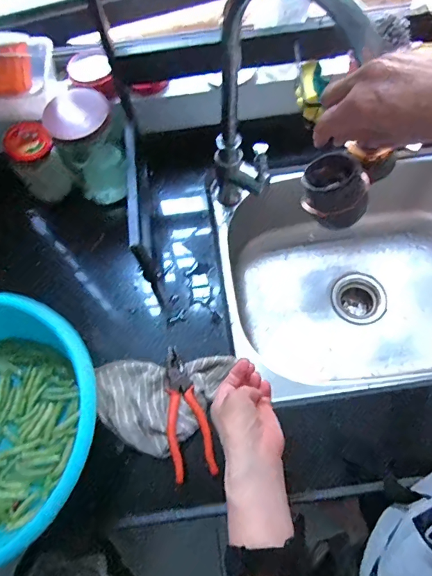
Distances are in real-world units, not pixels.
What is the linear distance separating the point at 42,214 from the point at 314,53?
49.9 centimetres

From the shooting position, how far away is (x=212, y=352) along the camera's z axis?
0.616 m

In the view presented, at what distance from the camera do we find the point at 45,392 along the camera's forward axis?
57.1 cm

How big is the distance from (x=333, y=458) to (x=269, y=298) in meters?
0.369

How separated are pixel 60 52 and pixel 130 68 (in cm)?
18.2

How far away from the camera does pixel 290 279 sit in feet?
2.845

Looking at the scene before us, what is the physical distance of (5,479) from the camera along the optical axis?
0.529 metres

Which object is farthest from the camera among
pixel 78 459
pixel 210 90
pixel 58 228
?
pixel 58 228

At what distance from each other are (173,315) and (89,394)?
199 mm

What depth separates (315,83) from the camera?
587 millimetres

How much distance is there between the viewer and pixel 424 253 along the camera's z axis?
85.8 cm

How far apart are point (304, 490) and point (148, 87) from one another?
616 mm

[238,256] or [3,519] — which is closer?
[3,519]

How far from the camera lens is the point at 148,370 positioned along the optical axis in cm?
58.6

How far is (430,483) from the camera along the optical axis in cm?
42.9

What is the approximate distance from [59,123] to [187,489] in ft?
1.785

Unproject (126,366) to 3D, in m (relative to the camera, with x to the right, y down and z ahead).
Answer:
(-0.128, 0.112, 0.589)

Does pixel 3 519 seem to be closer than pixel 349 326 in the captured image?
Yes

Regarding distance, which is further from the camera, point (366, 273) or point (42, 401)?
point (366, 273)

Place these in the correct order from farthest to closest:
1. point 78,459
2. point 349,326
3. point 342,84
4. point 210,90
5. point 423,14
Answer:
point 349,326 → point 210,90 → point 423,14 → point 78,459 → point 342,84

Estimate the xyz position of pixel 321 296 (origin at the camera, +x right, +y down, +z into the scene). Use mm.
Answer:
(221, 18, 855)

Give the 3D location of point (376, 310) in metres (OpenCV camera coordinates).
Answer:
(0.330, 0.046, 0.840)

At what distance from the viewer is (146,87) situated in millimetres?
626
